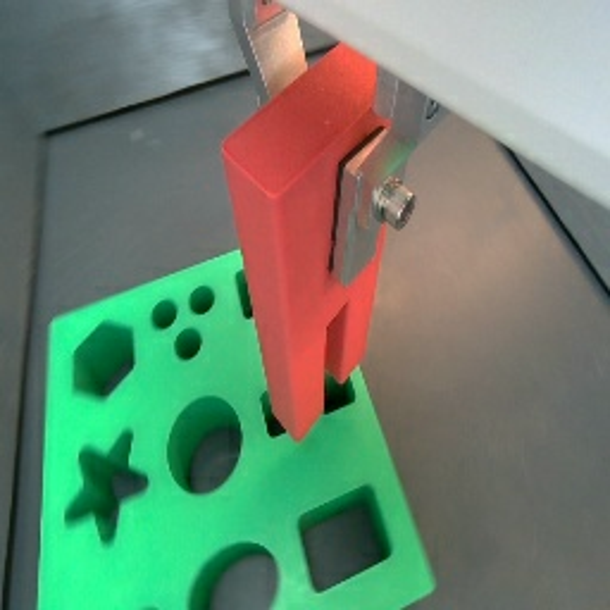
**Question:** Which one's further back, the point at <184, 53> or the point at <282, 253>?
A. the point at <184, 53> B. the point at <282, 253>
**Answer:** A

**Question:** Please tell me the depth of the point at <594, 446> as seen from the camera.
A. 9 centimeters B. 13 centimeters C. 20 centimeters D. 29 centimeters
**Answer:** D

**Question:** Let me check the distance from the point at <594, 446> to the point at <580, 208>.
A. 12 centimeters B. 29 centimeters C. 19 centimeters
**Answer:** C

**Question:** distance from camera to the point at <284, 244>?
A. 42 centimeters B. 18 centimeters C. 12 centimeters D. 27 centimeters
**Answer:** C

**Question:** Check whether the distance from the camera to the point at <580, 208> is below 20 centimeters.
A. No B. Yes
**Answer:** A

